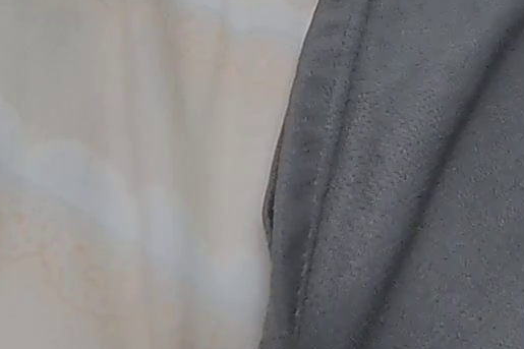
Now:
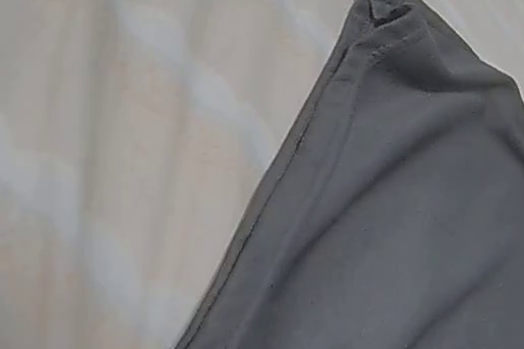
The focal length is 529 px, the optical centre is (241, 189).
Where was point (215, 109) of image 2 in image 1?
out of view
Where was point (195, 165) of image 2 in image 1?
out of view
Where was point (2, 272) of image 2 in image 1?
out of view
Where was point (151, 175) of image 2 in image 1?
out of view
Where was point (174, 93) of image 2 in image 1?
out of view
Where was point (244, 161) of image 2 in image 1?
out of view
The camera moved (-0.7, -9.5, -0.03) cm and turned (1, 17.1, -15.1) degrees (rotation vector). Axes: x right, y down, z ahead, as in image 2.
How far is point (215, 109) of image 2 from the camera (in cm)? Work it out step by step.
Same point in image 1: out of view, so can't triangulate
Depth by eye ≈ 18.8 cm
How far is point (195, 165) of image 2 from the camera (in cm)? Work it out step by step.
Same point in image 1: out of view, so can't triangulate
Depth by eye ≈ 17.5 cm
